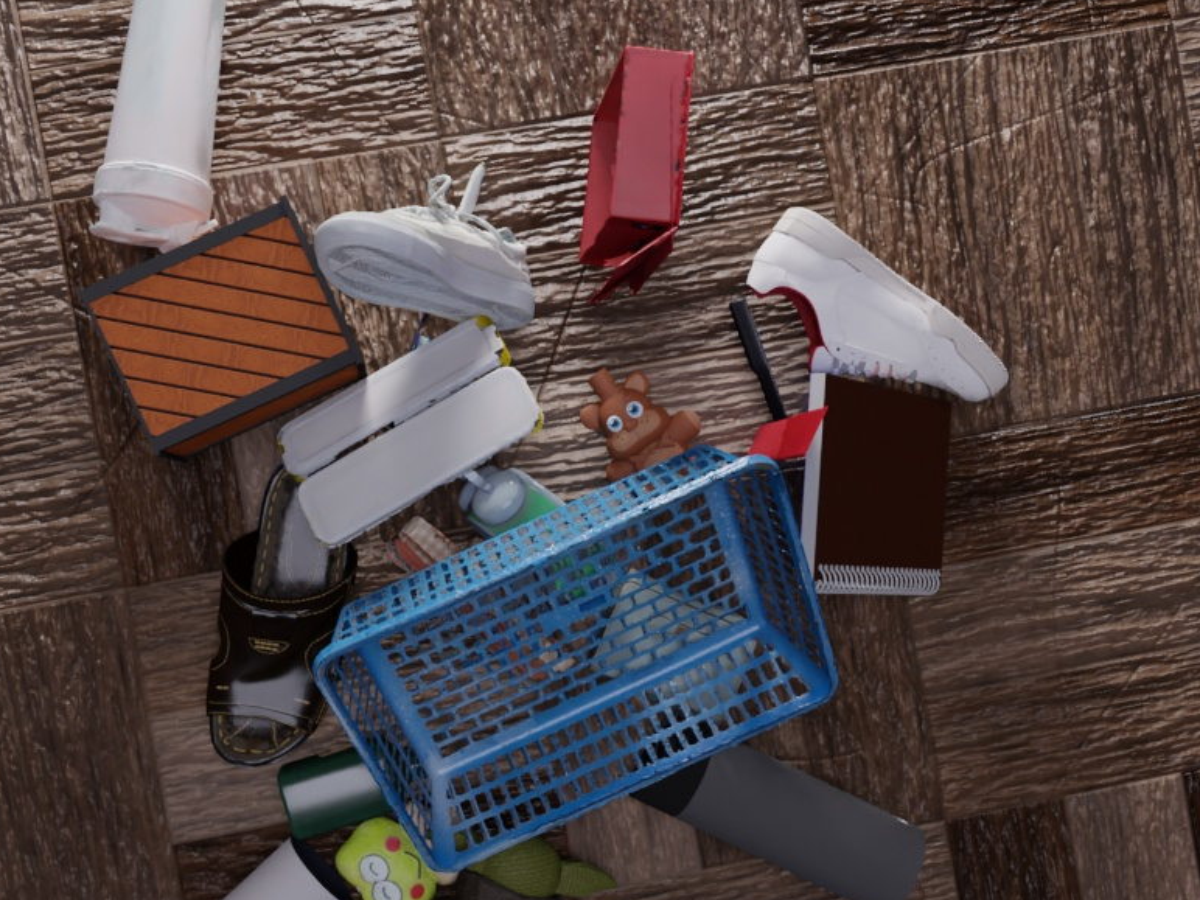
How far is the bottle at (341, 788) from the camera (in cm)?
119.7
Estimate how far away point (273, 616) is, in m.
1.146
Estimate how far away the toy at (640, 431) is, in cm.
121.3
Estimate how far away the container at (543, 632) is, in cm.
110.0
